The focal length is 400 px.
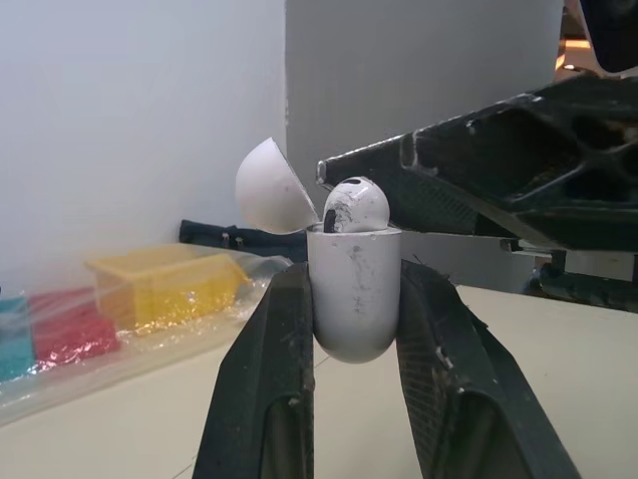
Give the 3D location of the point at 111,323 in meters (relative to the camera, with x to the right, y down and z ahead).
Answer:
(-0.218, 0.089, 0.413)

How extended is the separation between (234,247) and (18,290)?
0.285 metres

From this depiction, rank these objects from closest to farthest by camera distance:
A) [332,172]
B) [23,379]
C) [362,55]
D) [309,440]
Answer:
[309,440], [332,172], [23,379], [362,55]

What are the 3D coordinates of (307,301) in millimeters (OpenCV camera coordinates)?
(-2, 12, 77)

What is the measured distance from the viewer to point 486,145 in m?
0.068

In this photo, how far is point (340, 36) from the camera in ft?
2.707

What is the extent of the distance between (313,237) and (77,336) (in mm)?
377

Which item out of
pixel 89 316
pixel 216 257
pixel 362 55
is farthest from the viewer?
pixel 362 55

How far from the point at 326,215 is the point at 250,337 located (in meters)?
0.028

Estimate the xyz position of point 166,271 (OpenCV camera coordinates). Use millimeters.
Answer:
(-178, 38, 459)

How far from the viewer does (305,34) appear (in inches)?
33.60

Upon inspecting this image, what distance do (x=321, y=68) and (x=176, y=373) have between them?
0.701m

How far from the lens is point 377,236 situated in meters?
0.075

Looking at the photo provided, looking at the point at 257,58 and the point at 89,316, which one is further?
the point at 257,58

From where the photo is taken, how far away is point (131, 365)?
38.2cm

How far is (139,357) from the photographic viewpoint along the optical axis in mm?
388

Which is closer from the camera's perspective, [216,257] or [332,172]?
[332,172]

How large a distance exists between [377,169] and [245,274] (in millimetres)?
460

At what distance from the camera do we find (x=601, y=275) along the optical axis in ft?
0.310

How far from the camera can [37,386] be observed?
32.9cm

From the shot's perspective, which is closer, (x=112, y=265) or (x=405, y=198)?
(x=405, y=198)

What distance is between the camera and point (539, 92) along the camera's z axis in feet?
0.210

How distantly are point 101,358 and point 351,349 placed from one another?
37.5 centimetres
